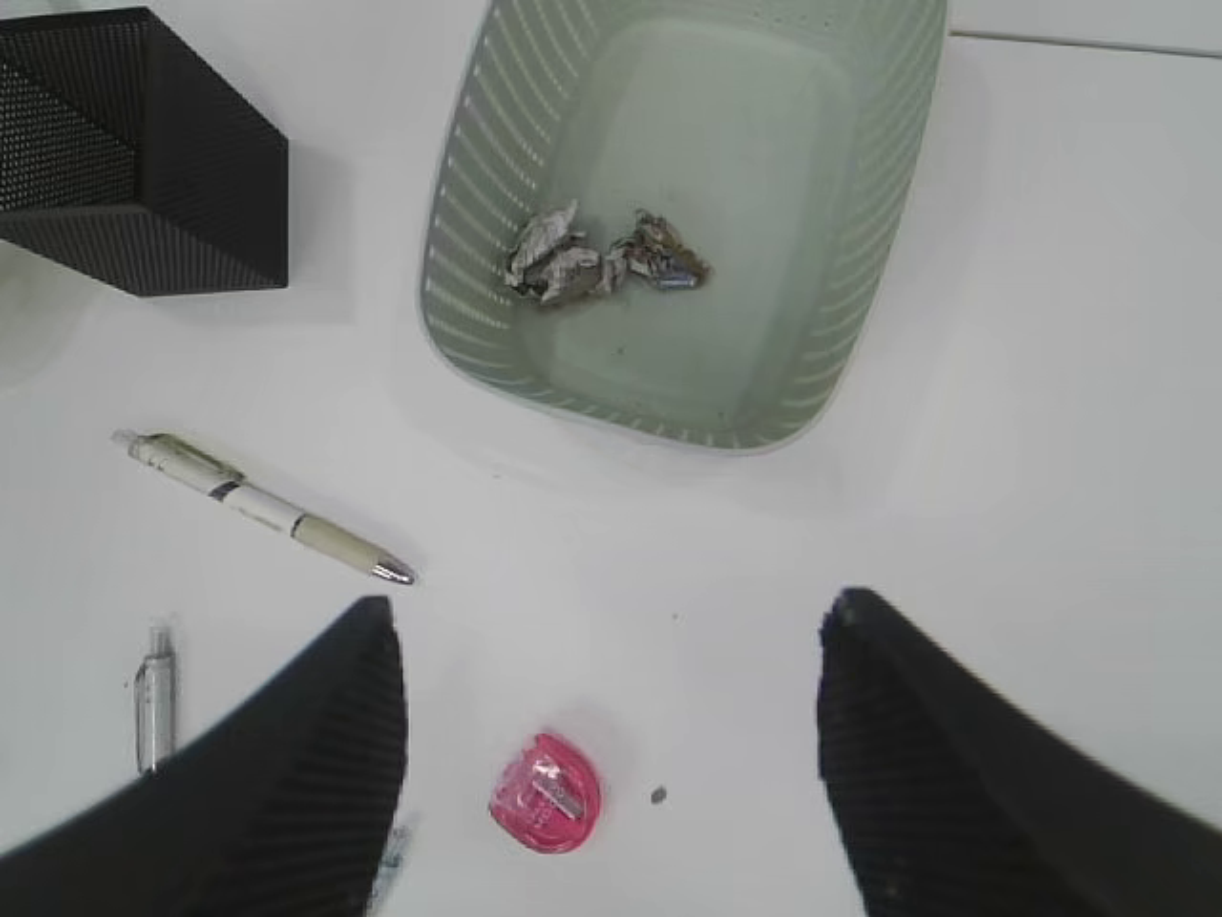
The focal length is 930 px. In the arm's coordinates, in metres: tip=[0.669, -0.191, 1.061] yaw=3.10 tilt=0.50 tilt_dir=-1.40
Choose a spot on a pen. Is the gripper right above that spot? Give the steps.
Pen: at (159, 449)
Going straight down, the gripper lands at: (671, 520)
Error right in the picture ≈ -0.222 m
Error up in the picture ≈ 0.033 m
Picture right, in the arm's axes = (cos(yaw), sin(yaw)) = (cos(3.10), sin(3.10)) = (-0.999, 0.042)
Picture up, in the arm's axes = (-sin(yaw), cos(yaw)) = (-0.042, -0.999)
Move = error right * picture right + error up * picture up = -0.222 * (-0.999, 0.042) + 0.033 * (-0.042, -0.999) = (0.220, -0.042) m
Target = tip + move = (0.669, -0.191) + (0.220, -0.042) = (0.889, -0.233) m
Distance to move = sqrt(0.220^2 + (-0.042)^2) = 0.224 m
Lined up (within 0.02 m)? 0.224 >= 0.02, so no
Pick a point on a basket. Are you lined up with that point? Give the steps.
Basket: at (760, 123)
Going straight down, the gripper lands at: (671, 520)
Error right in the picture ≈ 0.041 m
Error up in the picture ≈ 0.171 m
Picture right, in the arm's axes = (cos(yaw), sin(yaw)) = (cos(3.10), sin(3.10)) = (-0.999, 0.042)
Picture up, in the arm's axes = (-sin(yaw), cos(yaw)) = (-0.042, -0.999)
Move = error right * picture right + error up * picture up = 0.041 * (-0.999, 0.042) + 0.171 * (-0.042, -0.999) = (-0.048, -0.169) m
Target = tip + move = (0.669, -0.191) + (-0.048, -0.169) = (0.621, -0.360) m
Distance to move = sqrt((-0.048)^2 + (-0.169)^2) = 0.176 m
Lined up (within 0.02 m)? 0.176 >= 0.02, so no
